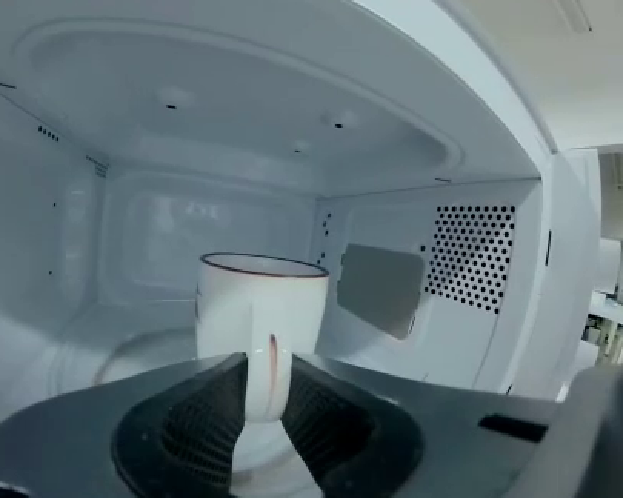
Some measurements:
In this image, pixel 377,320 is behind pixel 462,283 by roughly 6.5 cm.
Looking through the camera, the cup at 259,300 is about 10.4 cm away.
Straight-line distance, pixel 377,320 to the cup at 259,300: 14.6 cm.
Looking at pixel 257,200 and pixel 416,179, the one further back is pixel 257,200.
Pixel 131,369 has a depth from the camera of 13.1 cm.
